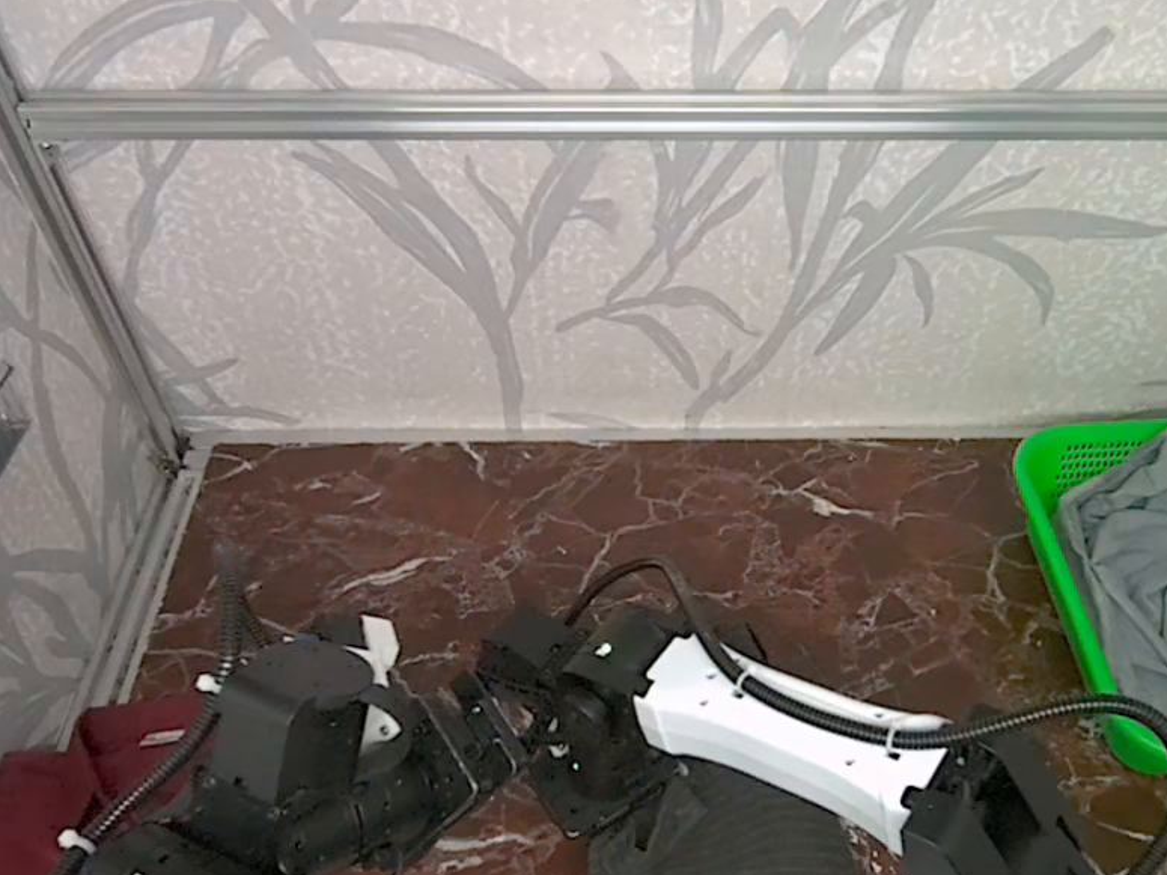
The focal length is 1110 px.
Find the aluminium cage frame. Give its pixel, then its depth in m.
(38, 125), 0.963 m
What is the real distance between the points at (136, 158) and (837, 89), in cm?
64.3
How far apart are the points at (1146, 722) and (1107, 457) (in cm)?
67.2
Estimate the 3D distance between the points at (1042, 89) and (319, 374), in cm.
78.7
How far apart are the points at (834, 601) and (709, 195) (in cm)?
41.6
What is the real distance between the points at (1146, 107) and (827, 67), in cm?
28.3
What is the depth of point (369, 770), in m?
0.599
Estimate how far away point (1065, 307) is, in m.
1.168
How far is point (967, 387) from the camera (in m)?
1.257
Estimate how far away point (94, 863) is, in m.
0.503
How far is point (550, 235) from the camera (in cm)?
109.8
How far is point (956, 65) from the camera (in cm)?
96.7
